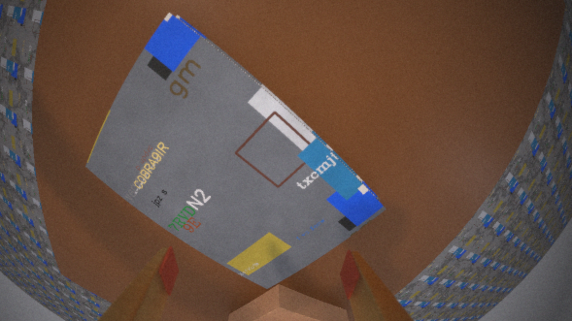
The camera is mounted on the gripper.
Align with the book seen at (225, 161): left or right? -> left
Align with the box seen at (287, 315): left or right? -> right
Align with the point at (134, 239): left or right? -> left
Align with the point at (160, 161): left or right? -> left
